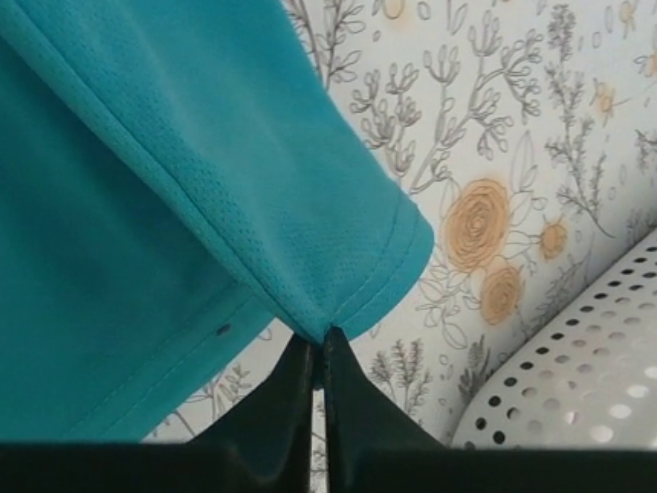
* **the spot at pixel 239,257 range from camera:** 13.2 centimeters
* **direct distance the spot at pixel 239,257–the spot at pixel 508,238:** 16.3 centimeters
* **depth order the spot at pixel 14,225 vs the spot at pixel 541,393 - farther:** the spot at pixel 541,393
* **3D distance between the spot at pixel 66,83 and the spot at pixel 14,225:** 4.5 centimeters
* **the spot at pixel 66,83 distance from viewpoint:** 11.8 centimeters
